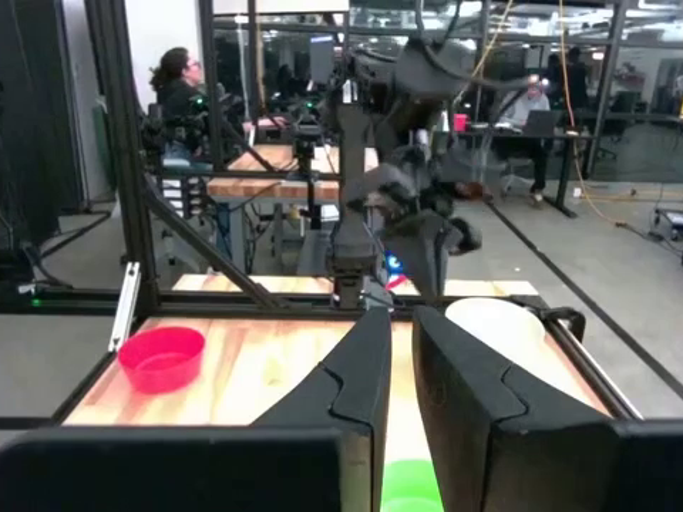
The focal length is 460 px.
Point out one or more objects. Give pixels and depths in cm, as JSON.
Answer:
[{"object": "whitish bowl", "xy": [491, 330], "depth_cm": 75.3}]

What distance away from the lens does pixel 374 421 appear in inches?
2.57

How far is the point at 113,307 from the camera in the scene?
0.88 metres

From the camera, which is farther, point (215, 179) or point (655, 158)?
point (655, 158)

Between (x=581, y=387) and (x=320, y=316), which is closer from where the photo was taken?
(x=581, y=387)

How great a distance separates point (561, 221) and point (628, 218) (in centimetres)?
68.0

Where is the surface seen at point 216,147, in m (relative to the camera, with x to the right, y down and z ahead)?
(-0.526, -0.463, 1.995)

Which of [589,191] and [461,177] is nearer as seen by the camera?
[461,177]

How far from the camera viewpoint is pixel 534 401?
6.1 centimetres

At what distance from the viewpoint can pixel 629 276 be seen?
3179mm

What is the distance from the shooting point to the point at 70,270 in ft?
10.09

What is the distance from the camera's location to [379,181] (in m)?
0.43

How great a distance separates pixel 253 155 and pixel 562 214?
3589 millimetres

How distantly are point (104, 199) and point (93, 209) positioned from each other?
0.14m

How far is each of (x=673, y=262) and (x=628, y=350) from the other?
1.57 metres

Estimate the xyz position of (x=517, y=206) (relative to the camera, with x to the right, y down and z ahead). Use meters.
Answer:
(1.836, -0.513, 4.726)

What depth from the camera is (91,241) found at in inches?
141.61

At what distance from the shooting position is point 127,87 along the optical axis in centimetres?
73.3
